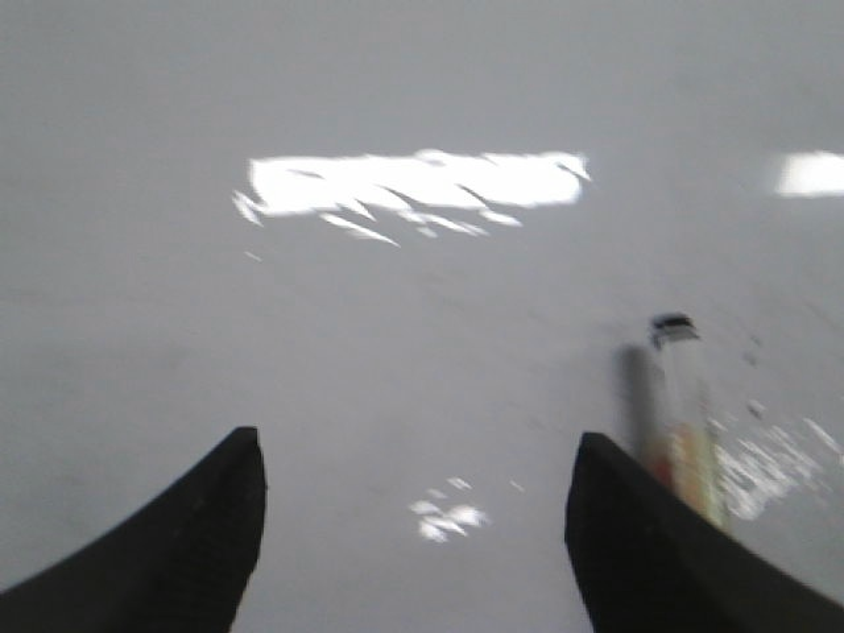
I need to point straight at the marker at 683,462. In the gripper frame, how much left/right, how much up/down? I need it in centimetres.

right: 9.3 cm / down: 6.5 cm

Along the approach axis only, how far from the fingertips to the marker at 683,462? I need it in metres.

~0.095 m

